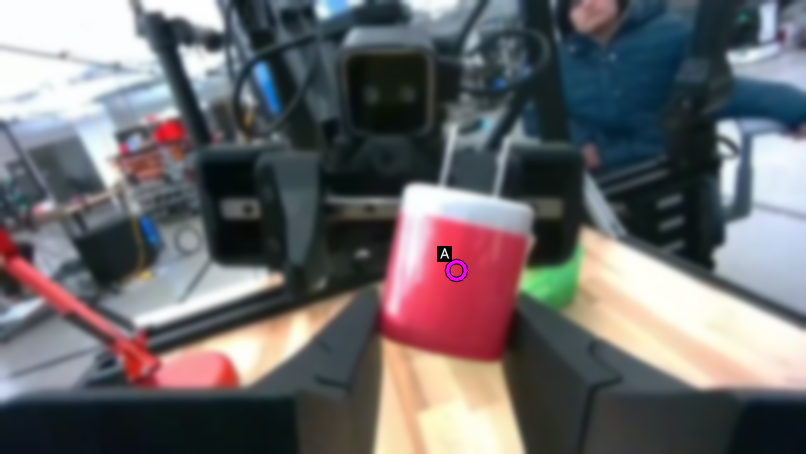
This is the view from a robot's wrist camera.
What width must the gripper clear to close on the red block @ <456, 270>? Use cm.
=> 2.8
